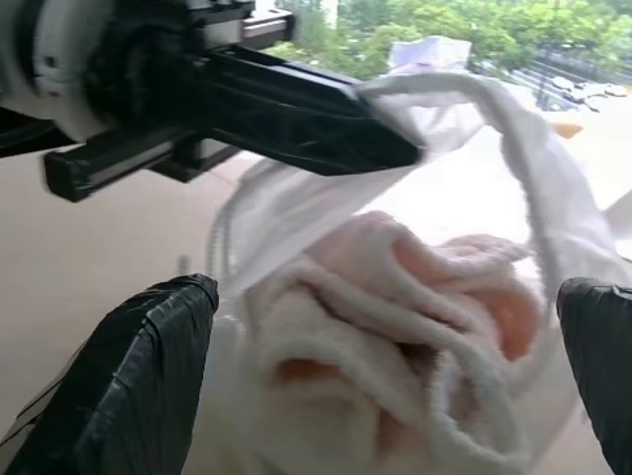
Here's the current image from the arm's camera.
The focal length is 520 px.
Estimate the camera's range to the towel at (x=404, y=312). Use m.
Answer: Approximately 0.156 metres.
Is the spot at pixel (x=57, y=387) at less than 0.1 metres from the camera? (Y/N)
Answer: Y
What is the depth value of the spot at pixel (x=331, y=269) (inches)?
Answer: I'd estimate 6.6 inches.
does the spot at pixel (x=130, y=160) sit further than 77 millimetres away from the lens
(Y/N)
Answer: Y
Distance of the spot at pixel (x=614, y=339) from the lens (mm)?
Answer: 80 millimetres.
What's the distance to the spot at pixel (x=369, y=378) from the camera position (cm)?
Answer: It's roughly 15.0 centimetres from the lens.
